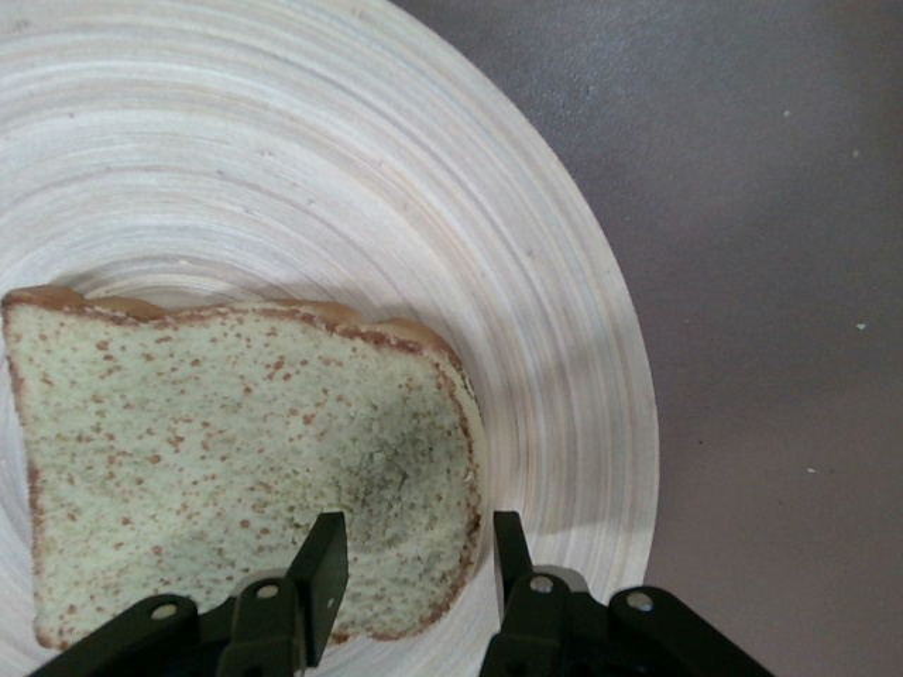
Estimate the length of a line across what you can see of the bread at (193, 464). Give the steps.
True span ≈ 14.2 cm
Edge pixels: (27, 468), (484, 459)
Apparent span = √((484 - 27)² + (468 - 459)²) = 457 px
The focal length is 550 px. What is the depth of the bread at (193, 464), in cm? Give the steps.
Distance = focal length · true span / apparent span = 550 · 14.2 / 457 = 17.1 cm
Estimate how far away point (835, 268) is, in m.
0.189
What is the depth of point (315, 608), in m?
0.126
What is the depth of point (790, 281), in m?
0.189
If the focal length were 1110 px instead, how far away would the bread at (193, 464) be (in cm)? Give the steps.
Distance = focal length · true span / apparent span = 1110 · 14.2 / 457 = 34.5 cm
